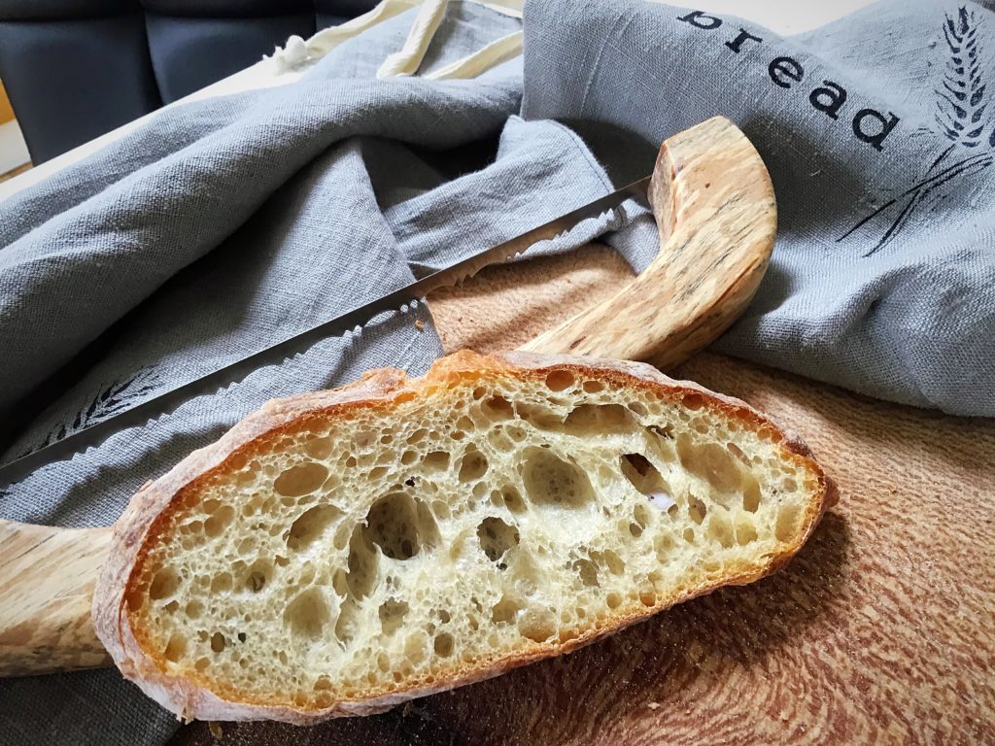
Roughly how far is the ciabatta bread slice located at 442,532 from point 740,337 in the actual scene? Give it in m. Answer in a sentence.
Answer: Measured in 3D, the distance from the ciabatta bread slice located at 442,532 to point 740,337 is 0.107 meters.
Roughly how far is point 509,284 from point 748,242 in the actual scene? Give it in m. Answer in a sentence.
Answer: Measured in 3D, the distance from point 509,284 to point 748,242 is 0.072 meters.
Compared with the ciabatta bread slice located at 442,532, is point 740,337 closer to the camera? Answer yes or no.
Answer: No.
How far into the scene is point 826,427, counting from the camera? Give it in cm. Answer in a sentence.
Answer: Seen from the camera, point 826,427 lies at a depth of 24.9 centimeters.
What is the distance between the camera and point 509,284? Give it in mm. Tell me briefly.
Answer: Point 509,284 appears at a camera distance of 292 millimeters.
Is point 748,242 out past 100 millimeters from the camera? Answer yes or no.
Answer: Yes.
